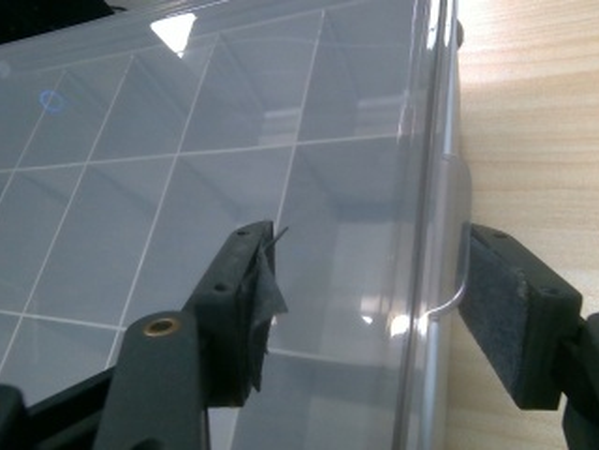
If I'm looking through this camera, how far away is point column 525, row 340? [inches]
~2.7 inches
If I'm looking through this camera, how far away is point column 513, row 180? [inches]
~7.1 inches
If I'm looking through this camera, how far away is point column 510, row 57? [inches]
~7.9 inches
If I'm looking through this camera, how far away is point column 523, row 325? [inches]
~2.7 inches
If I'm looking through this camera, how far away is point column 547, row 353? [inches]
~2.7 inches
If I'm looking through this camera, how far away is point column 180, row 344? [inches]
~2.5 inches
